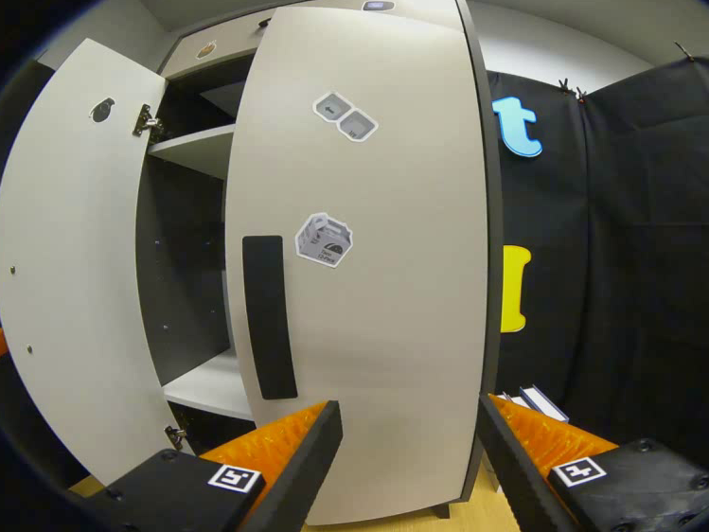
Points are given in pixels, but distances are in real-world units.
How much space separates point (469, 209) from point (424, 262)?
0.241 ft

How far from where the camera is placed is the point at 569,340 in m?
0.932

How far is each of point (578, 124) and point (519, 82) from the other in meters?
0.313

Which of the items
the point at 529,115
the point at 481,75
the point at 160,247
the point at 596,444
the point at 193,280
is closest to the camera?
the point at 596,444

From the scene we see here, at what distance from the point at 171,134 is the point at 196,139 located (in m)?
0.107

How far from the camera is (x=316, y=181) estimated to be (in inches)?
10.53

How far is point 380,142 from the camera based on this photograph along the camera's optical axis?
0.265 meters

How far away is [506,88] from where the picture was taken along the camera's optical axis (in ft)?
2.835

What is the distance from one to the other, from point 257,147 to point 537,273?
0.986 meters

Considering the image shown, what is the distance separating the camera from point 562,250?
2.957 ft

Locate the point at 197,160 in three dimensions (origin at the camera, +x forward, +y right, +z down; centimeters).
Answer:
(48.7, -30.2, -22.0)

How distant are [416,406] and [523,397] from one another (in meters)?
0.425

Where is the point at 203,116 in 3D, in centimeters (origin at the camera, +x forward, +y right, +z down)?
(51.8, -33.6, -35.2)

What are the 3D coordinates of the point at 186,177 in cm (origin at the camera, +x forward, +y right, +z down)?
(51.8, -34.2, -19.5)

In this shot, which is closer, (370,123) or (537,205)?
(370,123)

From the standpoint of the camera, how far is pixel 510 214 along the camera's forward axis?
35.36 inches

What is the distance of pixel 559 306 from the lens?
36.29 inches

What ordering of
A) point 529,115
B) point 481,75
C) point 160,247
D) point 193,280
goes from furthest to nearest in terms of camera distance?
1. point 529,115
2. point 193,280
3. point 160,247
4. point 481,75

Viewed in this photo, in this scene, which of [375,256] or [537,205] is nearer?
[375,256]

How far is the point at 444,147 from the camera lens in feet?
0.869

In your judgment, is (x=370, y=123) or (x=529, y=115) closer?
(x=370, y=123)

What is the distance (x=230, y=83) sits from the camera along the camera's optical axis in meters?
0.450

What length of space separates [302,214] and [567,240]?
3.359ft
